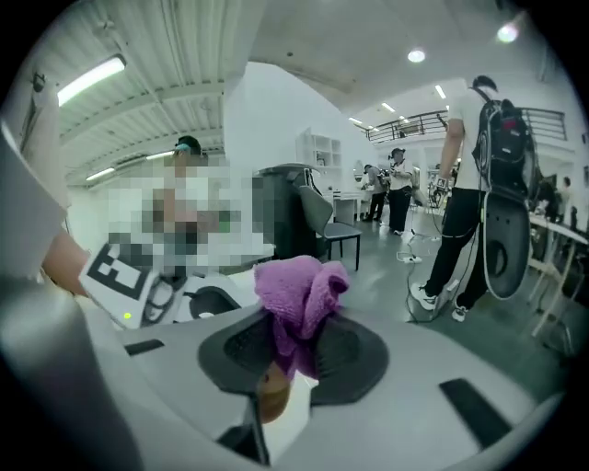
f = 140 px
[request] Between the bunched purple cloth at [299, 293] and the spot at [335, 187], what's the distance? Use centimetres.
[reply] around 280.1 cm
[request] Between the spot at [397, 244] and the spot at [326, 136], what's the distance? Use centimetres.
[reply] around 221.3 cm
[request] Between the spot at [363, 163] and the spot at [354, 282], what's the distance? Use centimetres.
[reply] around 299.2 cm
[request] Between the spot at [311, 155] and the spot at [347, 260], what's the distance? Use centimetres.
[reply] around 172.5 cm
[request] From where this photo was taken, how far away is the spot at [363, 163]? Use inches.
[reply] around 115.3 in
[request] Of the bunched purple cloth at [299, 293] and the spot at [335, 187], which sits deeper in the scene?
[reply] the spot at [335, 187]
